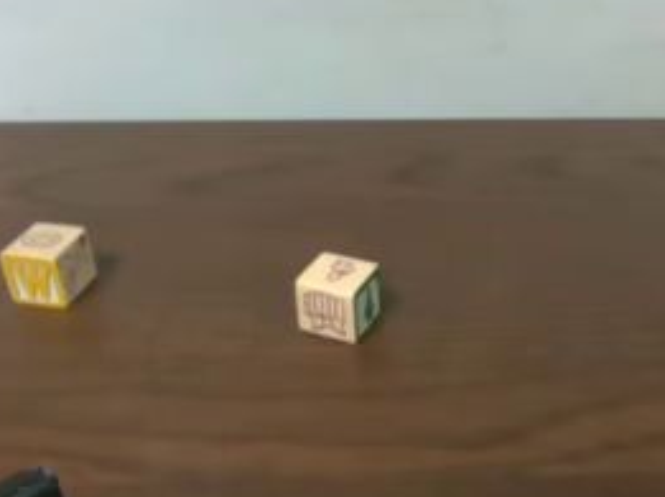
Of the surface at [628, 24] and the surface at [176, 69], the surface at [628, 24] is higher.
